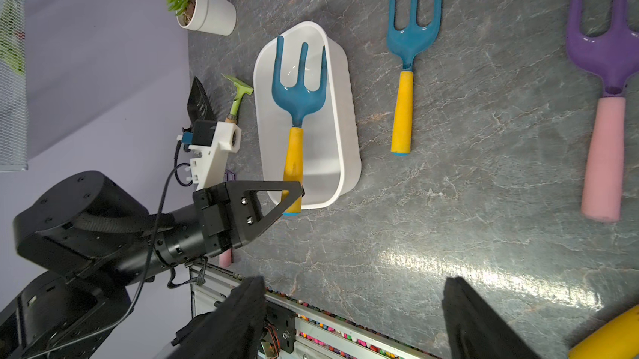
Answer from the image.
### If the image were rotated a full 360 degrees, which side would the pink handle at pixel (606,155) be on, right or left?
right

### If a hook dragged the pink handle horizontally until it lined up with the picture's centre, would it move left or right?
left

